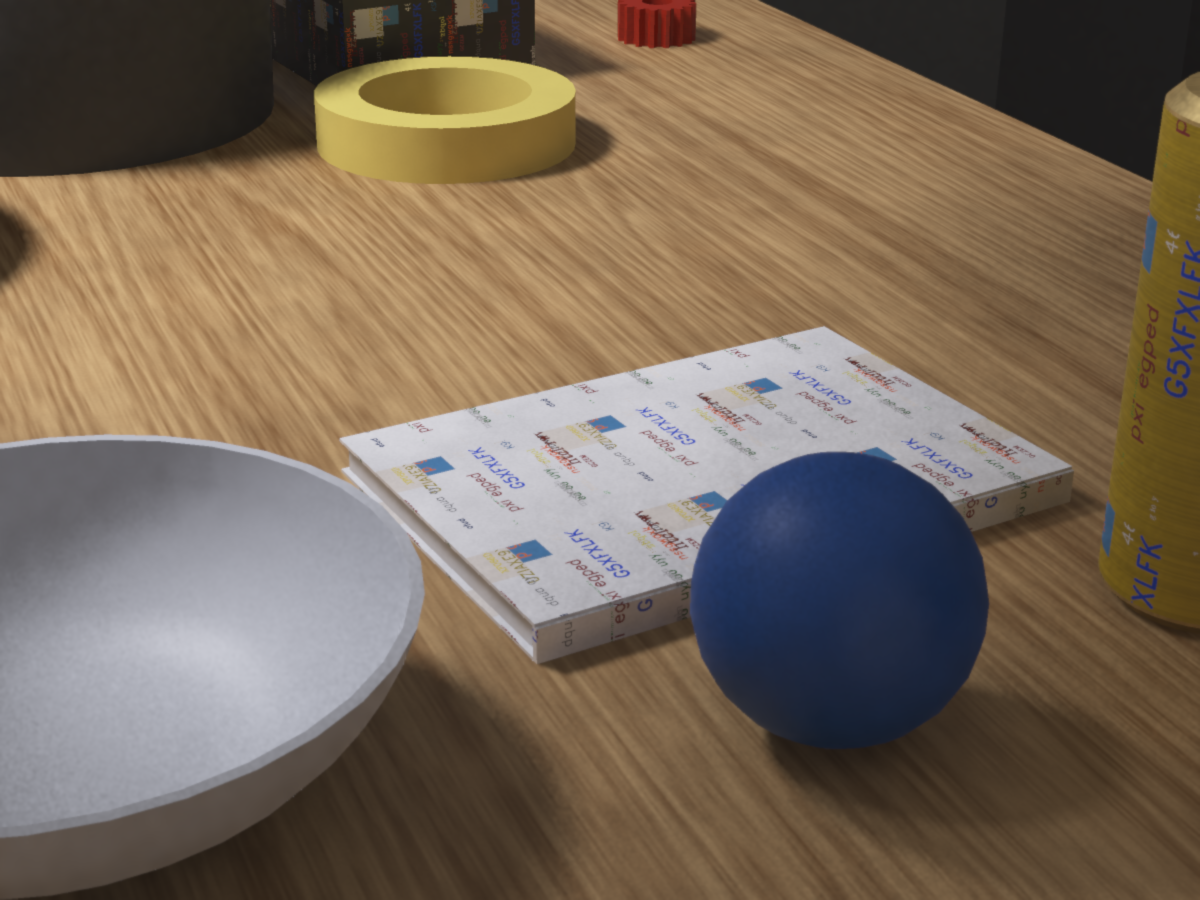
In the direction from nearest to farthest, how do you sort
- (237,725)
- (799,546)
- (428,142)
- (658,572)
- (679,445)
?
(799,546) → (237,725) → (658,572) → (679,445) → (428,142)

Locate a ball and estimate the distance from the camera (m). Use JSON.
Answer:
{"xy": [839, 600], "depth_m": 0.398}

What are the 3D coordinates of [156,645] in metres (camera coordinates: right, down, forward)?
(-0.108, 0.047, 0.464)

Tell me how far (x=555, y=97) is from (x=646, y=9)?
0.619ft

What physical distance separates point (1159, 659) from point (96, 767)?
0.26 m

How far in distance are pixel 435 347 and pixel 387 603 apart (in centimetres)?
22.4

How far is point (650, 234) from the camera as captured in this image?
744 millimetres

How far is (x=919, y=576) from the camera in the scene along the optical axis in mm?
401

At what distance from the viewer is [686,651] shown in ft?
1.55

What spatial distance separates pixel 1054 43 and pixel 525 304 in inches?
76.00

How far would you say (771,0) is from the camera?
15.624ft

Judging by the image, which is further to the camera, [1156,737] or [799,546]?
[1156,737]

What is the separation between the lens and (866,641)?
39.8 centimetres

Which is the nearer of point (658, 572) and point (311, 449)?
point (658, 572)

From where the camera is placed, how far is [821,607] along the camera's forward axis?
1.307 feet

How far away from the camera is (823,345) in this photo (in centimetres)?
61.9

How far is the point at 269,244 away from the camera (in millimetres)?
730

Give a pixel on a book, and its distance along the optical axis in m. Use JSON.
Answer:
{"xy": [653, 468], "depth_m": 0.539}

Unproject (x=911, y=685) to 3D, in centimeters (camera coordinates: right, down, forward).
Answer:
(6.6, 5.0, 40.4)
